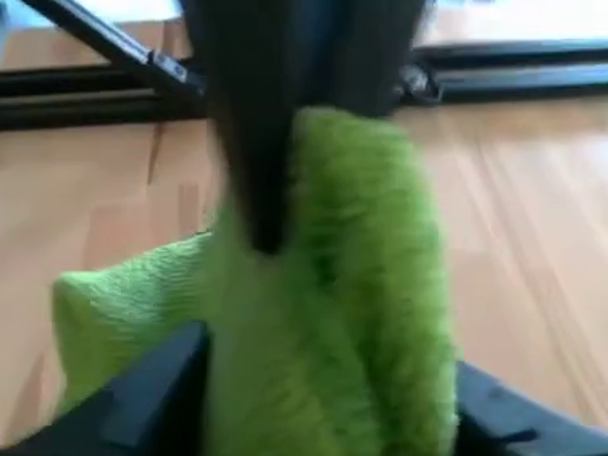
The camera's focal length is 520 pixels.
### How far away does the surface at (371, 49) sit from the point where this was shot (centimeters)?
7.1 cm.

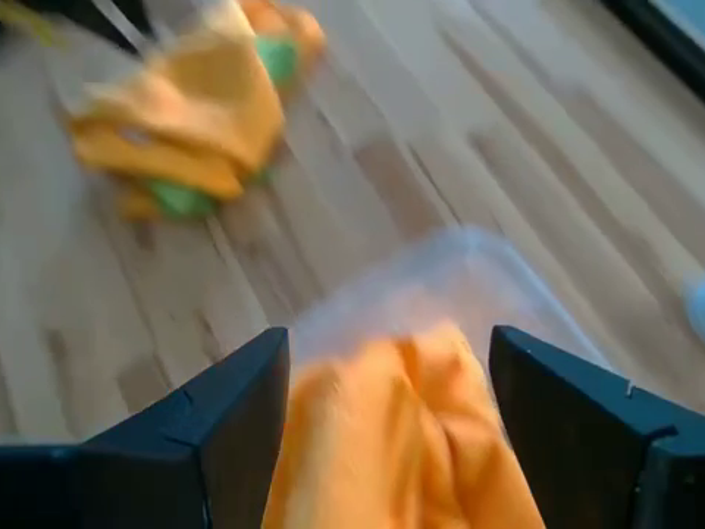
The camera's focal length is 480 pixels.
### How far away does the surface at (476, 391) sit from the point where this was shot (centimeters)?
31.6 cm.

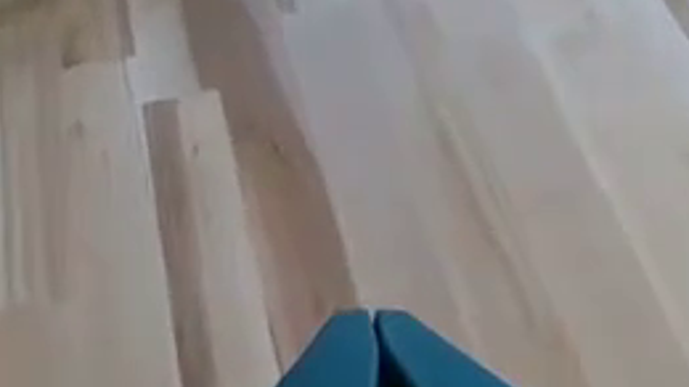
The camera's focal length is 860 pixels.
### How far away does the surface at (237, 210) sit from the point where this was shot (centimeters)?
43.9 cm.

